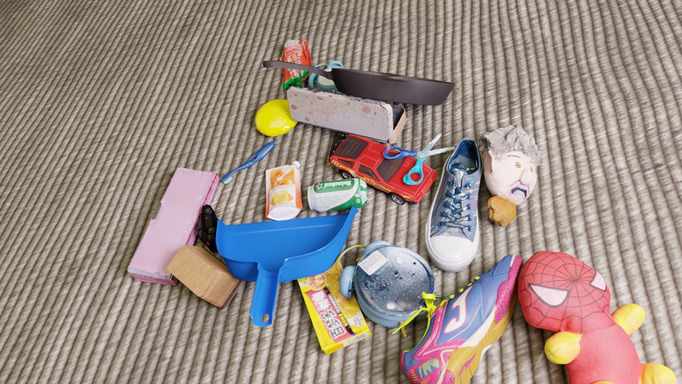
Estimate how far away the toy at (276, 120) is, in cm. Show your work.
Opposite edges: (256, 126), (290, 111)
Real span parallel to the image plane ≈ 7.7 cm
Apparent span = √((290 − 256)² + (126 − 111)²) = 37 px
Focal length ≈ 490 px
Distance = focal length × real span / apparent span = 490 × 7.7 / 37 = 102.0 cm
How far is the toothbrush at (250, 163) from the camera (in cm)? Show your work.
Opposite edges: (222, 182), (275, 143)
Real span parallel to the image plane ≈ 12.9 cm
Apparent span = √((275 − 222)² + (182 − 143)²) = 66 px
Distance = focal length × real span / apparent span = 490 × 12.9 / 66 = 95.8 cm
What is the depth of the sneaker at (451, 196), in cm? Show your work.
Opposite edges: (463, 139), (457, 271)
Real span parallel to the image plane ≈ 21.5 cm
Apparent span = √((463 − 457)² + (271 − 139)²) = 132 px
Distance = focal length × real span / apparent span = 490 × 21.5 / 132 = 79.8 cm
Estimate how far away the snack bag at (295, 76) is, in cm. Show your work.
Opposite edges: (292, 39), (299, 87)
Real span parallel to the image plane ≈ 10.7 cm
Apparent span = √((299 − 292)² + (87 − 39)²) = 49 px
Distance = focal length × real span / apparent span = 490 × 10.7 / 49 = 107.0 cm
